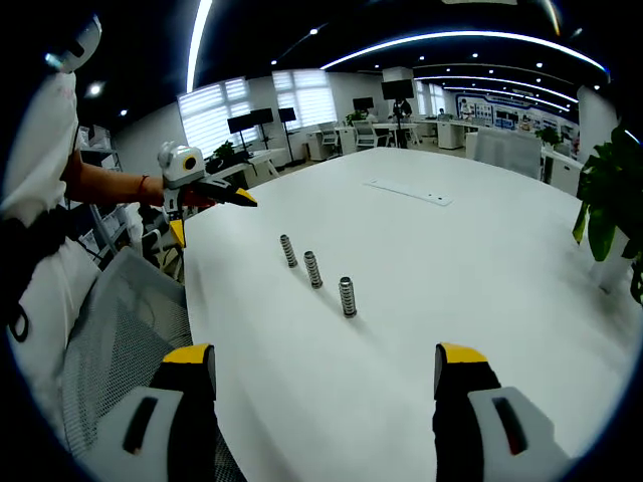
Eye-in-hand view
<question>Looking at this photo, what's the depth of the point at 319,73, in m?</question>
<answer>The depth is 4.137m.</answer>
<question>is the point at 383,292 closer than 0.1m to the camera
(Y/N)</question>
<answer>N.</answer>
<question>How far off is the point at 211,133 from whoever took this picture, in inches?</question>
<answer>I'd estimate 138.5in.</answer>
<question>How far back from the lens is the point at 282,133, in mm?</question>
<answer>4414mm or so.</answer>
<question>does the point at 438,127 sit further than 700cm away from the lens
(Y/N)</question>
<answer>N.</answer>
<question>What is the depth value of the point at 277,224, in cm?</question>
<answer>52.3cm.</answer>
